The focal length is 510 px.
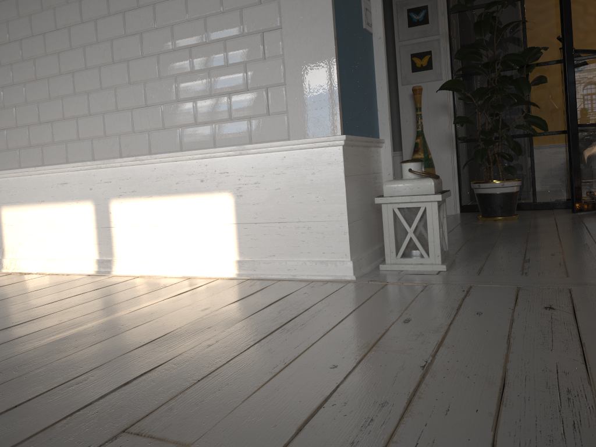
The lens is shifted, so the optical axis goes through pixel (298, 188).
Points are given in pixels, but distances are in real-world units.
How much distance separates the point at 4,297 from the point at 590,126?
3.97 meters

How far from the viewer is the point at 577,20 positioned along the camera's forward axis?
12.6 ft

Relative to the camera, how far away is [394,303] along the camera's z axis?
1.71 m

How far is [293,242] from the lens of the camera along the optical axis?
2.24 m

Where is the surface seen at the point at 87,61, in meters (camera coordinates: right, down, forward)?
(-1.09, -0.66, 2.67)

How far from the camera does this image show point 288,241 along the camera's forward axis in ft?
7.39

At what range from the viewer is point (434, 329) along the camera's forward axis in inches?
55.1

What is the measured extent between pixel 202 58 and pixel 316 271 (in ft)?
3.59

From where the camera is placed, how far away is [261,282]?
7.22 feet

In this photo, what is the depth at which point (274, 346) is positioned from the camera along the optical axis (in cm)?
137

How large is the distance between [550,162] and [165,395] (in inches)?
159

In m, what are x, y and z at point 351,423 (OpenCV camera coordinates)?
(0.10, 0.42, 0.92)

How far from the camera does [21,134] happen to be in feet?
9.55

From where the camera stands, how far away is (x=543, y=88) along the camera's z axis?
14.1ft

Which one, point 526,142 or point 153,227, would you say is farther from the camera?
point 526,142

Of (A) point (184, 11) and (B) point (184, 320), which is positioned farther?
(A) point (184, 11)

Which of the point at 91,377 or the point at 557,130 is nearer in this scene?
the point at 91,377

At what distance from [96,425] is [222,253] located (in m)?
1.43

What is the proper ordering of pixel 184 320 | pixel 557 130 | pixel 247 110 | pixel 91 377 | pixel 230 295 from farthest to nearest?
pixel 557 130, pixel 247 110, pixel 230 295, pixel 184 320, pixel 91 377

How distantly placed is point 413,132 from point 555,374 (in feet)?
12.1

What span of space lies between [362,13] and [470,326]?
5.33ft

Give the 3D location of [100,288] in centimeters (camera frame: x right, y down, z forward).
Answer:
(-89, 45, 233)

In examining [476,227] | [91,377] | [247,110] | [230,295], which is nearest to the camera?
[91,377]
